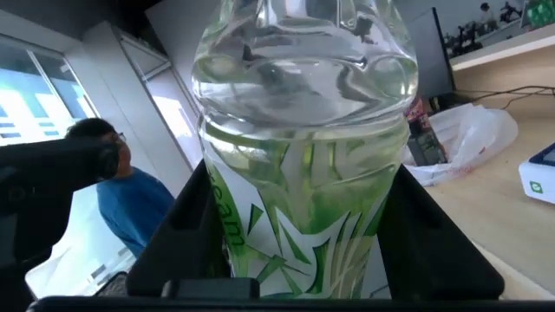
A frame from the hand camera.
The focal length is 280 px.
Range to pixel [533, 268]? -> roughly 30.5 cm
Find the distance between pixel [482, 126] and the camera. -> roughly 61.0 cm
Depth reading at pixel [460, 204]? -> roughly 47.9 cm
How far is pixel [474, 198] from me, looking through this camera? -> roughly 46.9 cm
Let me check the distance from pixel [463, 166] to pixel [446, 179]. -> roughly 4.8 cm
